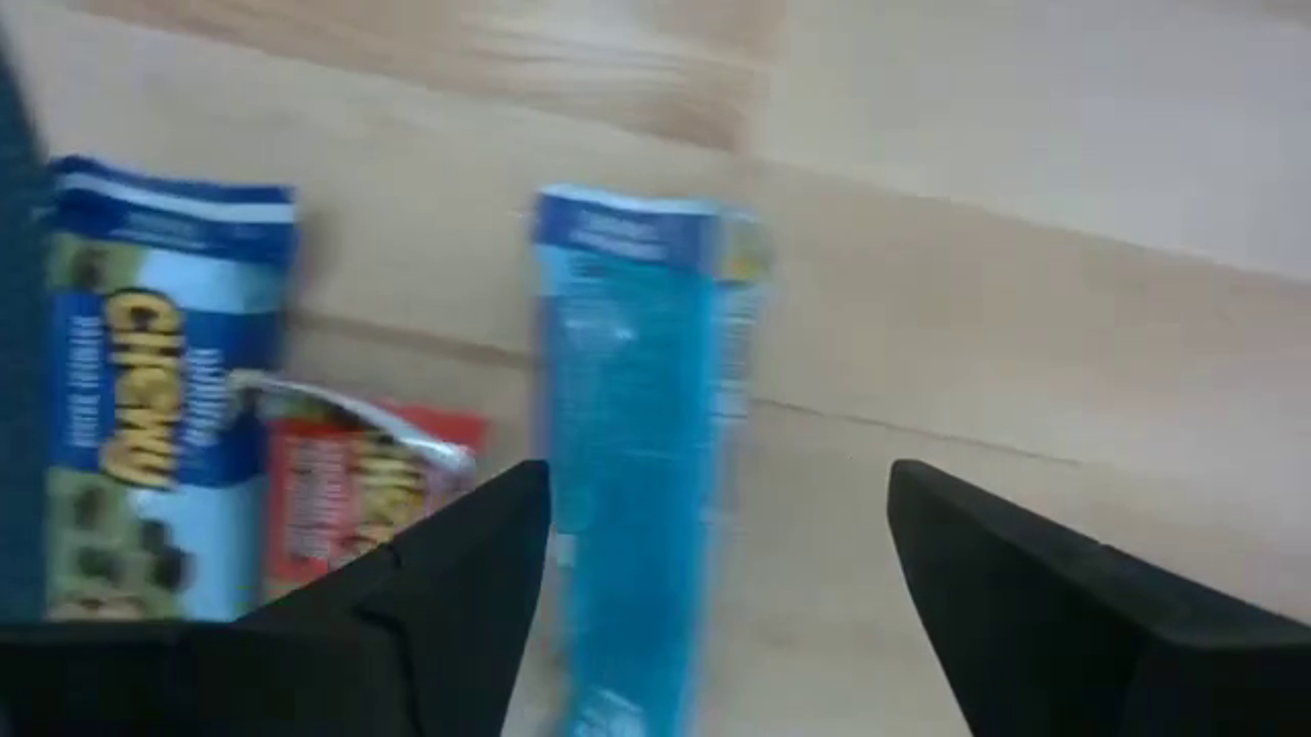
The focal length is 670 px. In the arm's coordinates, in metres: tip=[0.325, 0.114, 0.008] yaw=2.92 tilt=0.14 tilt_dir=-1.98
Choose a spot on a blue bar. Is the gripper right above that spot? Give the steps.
Blue bar: pixel (631, 428)
Spot straight below the gripper: (709, 437)
Gap right in the image ≈ -0.016 m
Gap up in the image ≈ 0.007 m
Image right, in the arm's axes = (cos(yaw), sin(yaw)) = (cos(2.92), sin(2.92)) = (-0.976, 0.220)
Image up, in the arm's axes = (-sin(yaw), cos(yaw)) = (-0.220, -0.976)
Move = gap right · image right + gap up · image up = -0.016 · (-0.976, 0.220) + 0.007 · (-0.220, -0.976) = (0.014, -0.010) m
Goal = tip + move = (0.325, 0.114) + (0.014, -0.010) = (0.339, 0.104) m
Length of the move = √(0.014² + (-0.010)²) = 0.017 m
Lined up (within 0.02 m)? 0.017 < 0.02, so yes
